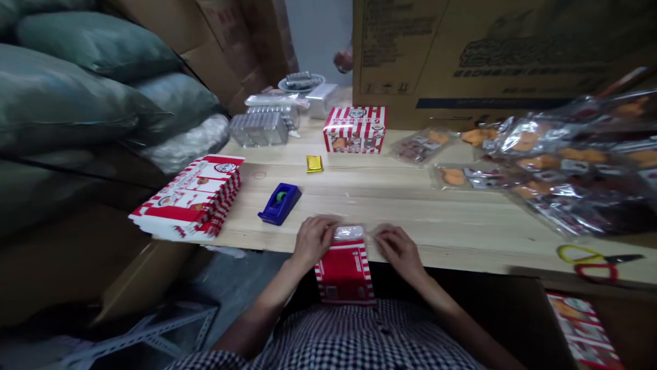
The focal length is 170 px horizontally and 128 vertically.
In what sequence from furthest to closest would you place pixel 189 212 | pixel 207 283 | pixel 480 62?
pixel 207 283, pixel 480 62, pixel 189 212

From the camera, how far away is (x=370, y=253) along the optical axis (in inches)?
17.16

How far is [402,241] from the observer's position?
36.8 cm

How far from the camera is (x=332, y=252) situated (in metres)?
0.407

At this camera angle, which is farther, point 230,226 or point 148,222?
point 230,226

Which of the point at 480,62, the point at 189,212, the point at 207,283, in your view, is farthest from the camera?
the point at 207,283

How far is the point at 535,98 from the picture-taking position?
533 mm

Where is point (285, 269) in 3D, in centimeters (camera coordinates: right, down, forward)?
(-8.4, 21.9, 33.4)

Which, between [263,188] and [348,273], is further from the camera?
[263,188]

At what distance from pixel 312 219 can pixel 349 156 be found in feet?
1.264

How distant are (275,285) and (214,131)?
0.972 metres

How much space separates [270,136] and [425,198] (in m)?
0.635

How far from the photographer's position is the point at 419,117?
0.669m

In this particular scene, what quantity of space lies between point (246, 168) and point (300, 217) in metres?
0.362

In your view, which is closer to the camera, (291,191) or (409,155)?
(291,191)

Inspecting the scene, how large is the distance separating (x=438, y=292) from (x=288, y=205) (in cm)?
41.5

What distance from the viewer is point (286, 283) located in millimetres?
316

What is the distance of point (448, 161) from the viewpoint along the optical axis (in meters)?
0.602

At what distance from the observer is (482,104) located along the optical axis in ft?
1.898

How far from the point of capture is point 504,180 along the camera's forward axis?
531 mm

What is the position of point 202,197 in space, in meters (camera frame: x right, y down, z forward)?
(-0.307, 0.039, 0.421)

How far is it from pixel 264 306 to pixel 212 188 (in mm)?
354

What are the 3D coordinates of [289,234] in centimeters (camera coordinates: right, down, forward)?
(-10.9, 18.7, 48.7)
